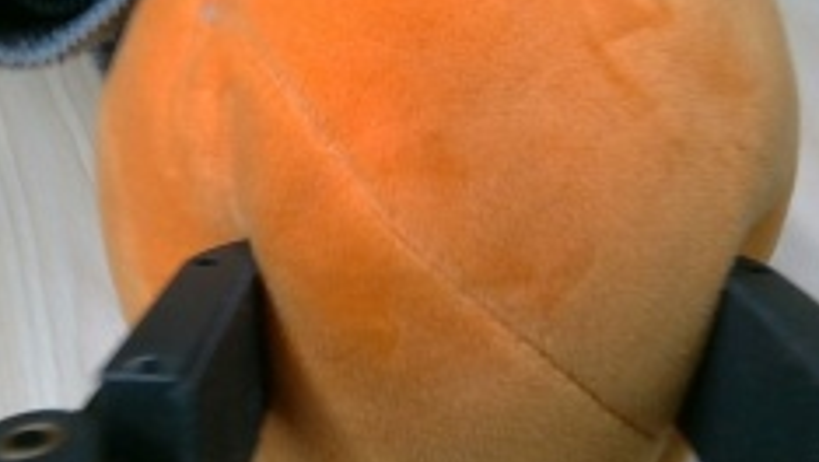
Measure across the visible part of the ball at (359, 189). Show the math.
Real size ~ 9.1 cm
Endpoints: (103, 189), (789, 189)
Apparent size = 789 - 103 = 686 px
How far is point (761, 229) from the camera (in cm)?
9.0
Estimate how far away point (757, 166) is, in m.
0.08
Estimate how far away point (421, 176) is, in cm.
7.8
